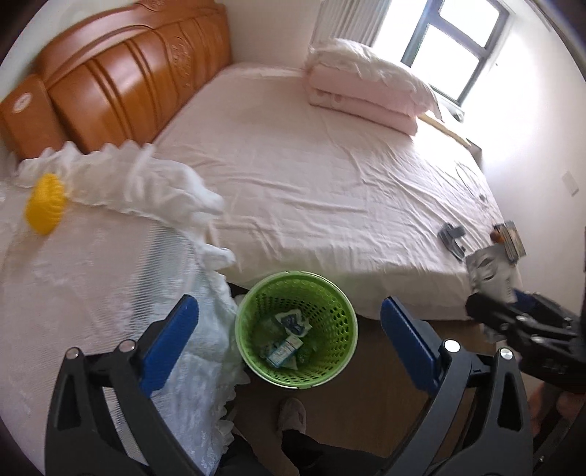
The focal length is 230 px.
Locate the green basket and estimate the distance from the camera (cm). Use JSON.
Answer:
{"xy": [346, 322], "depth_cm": 50.2}

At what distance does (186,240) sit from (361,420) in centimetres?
111.3

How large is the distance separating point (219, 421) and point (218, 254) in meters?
0.560

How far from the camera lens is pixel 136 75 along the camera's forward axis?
1.510ft

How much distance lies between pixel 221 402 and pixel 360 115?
4.315ft

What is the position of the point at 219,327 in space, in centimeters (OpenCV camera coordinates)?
(-12.8, 16.2, 37.4)

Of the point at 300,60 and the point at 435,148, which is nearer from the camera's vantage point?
the point at 435,148

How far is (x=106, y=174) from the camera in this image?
0.208m

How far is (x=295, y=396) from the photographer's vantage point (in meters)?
0.810

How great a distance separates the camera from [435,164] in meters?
0.985

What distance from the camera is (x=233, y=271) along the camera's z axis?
55.4 cm

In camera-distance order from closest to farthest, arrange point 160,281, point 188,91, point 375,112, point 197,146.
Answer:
point 160,281, point 197,146, point 188,91, point 375,112

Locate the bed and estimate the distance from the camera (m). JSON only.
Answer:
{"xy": [330, 175], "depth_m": 0.745}

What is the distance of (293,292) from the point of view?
0.592 meters

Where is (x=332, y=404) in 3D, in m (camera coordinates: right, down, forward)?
(0.192, 0.752, 0.807)

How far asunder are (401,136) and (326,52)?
1.972 feet

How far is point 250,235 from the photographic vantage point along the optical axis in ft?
1.878

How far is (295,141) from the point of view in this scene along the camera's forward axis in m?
0.811

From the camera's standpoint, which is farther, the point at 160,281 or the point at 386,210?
the point at 386,210
